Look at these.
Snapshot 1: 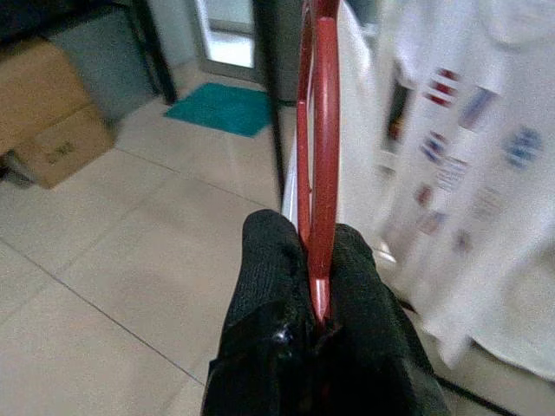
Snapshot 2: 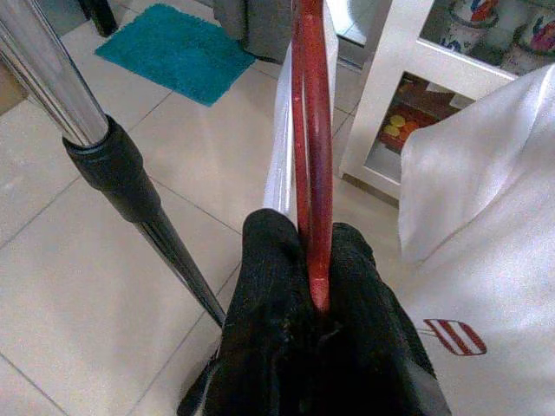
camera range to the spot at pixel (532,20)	20.1 inches
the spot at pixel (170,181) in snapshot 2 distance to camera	39.2 inches
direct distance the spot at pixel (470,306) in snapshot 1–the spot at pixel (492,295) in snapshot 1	1.5 inches
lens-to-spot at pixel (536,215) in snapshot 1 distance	13.8 inches
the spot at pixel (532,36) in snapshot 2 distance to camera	20.2 inches
